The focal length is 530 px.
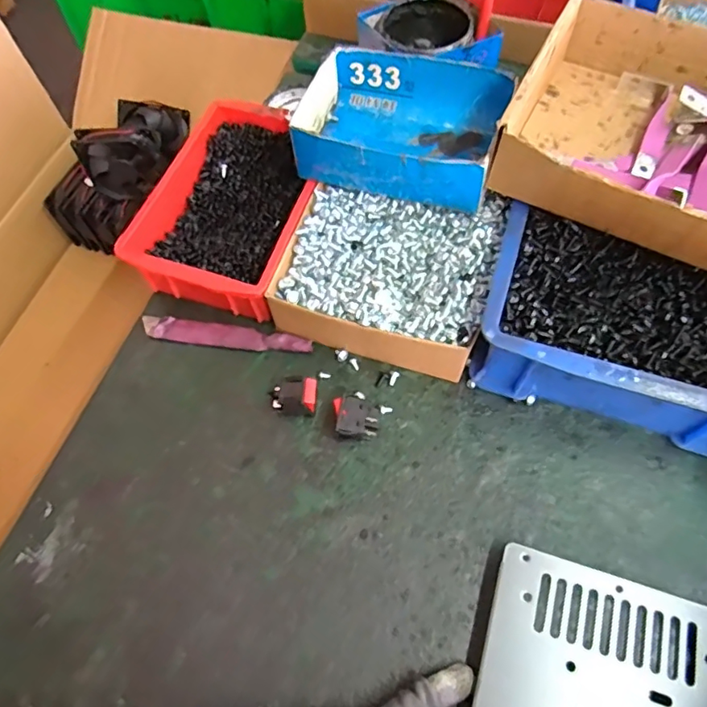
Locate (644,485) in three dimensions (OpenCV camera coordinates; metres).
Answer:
(0.214, 0.098, 0.391)

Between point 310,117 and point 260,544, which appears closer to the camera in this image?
point 260,544

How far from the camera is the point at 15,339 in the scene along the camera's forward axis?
707 mm

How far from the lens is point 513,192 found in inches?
15.24

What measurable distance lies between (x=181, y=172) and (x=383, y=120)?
186 mm

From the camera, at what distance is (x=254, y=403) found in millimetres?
419

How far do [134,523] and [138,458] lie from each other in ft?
0.153

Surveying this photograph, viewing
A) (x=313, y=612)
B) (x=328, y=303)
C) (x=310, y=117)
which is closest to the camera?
(x=313, y=612)

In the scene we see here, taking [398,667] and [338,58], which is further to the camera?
[338,58]

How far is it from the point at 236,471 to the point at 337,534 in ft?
0.292

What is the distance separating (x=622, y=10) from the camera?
417 millimetres

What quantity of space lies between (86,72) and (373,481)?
69.0cm

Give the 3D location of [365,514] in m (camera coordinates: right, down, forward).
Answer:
(0.009, 0.115, 0.379)

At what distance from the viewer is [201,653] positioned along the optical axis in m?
0.343

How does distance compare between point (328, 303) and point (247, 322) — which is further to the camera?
point (247, 322)

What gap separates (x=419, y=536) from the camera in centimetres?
37.3

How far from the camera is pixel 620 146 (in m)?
0.417

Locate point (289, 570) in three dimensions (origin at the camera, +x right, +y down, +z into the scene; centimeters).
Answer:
(-4.4, 14.8, 36.3)

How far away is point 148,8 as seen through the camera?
0.779m

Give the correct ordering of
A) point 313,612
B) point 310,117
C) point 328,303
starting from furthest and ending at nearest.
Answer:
point 310,117 > point 328,303 > point 313,612

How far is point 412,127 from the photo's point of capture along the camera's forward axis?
0.469m

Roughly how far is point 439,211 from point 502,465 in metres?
0.208
